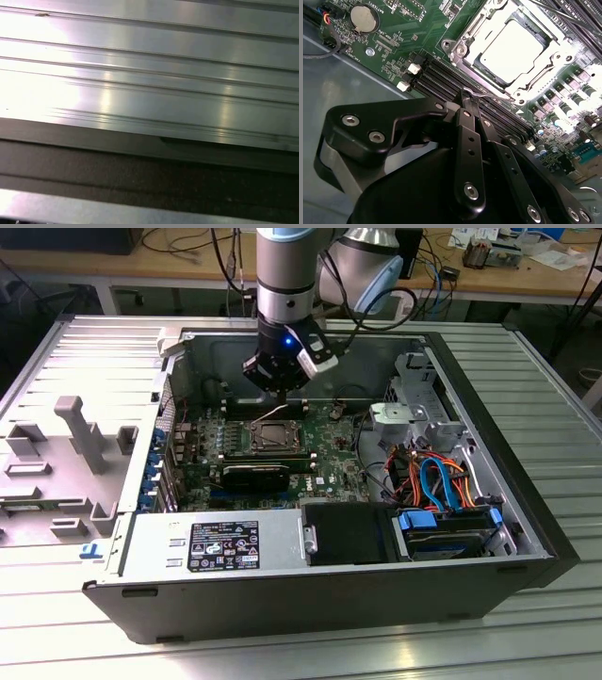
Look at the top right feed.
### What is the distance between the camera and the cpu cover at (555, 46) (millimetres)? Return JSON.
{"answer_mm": 152}

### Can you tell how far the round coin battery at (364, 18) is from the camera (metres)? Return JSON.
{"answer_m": 0.146}

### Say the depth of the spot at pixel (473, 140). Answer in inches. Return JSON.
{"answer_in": 3.8}

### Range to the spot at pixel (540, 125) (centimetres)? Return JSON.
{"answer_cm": 20.5}

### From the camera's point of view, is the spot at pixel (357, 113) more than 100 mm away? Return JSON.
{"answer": false}

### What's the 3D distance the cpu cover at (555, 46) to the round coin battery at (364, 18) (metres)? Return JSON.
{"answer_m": 0.157}

